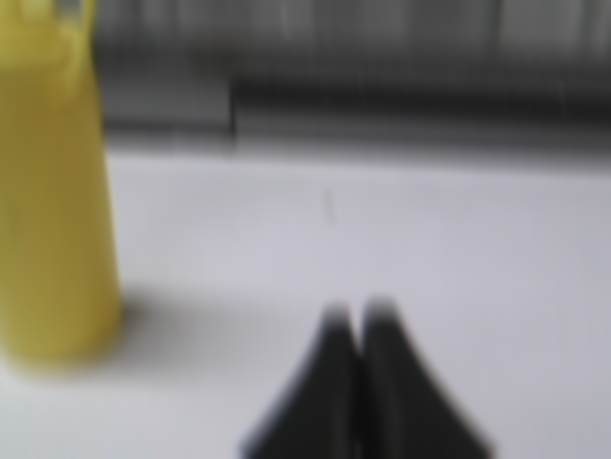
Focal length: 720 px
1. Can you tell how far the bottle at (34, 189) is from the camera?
around 323 mm
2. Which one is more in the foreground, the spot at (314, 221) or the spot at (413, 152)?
the spot at (314, 221)
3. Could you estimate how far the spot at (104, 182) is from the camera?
around 357 mm
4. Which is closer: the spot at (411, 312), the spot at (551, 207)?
the spot at (411, 312)
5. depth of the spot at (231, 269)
around 453 mm
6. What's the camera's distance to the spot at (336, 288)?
around 437 mm
